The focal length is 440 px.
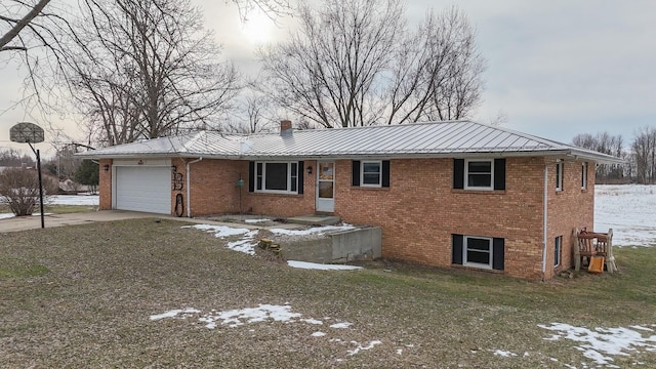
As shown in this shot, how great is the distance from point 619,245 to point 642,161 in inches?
2512

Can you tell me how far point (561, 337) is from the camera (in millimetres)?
5875

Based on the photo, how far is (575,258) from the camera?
13.9 m

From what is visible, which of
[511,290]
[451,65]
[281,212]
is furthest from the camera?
[451,65]

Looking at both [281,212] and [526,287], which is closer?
[526,287]

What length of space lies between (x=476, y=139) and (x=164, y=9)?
904cm

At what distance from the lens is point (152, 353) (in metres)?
4.61

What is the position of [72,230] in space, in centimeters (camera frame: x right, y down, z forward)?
(-733, 131, 1273)

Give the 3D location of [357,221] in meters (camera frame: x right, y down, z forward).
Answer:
(1.00, 1.28, 15.21)

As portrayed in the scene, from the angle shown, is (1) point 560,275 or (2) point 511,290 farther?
(1) point 560,275

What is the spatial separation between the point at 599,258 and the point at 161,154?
14605 millimetres

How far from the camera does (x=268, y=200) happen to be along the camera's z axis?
1769 centimetres

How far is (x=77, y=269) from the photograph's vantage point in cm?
862

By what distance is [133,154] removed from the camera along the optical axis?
1673cm

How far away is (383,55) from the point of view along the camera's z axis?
3159 cm

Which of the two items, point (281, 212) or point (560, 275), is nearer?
point (560, 275)

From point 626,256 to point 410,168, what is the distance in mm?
8773

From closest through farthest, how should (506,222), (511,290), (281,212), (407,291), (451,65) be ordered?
1. (407,291)
2. (511,290)
3. (506,222)
4. (281,212)
5. (451,65)

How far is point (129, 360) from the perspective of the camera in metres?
4.41

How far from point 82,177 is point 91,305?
125 ft

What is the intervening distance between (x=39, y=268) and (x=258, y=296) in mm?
4615

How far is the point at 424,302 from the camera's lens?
25.0ft

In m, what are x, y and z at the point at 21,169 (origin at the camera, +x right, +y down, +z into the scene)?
(-15.29, -0.74, 22.11)
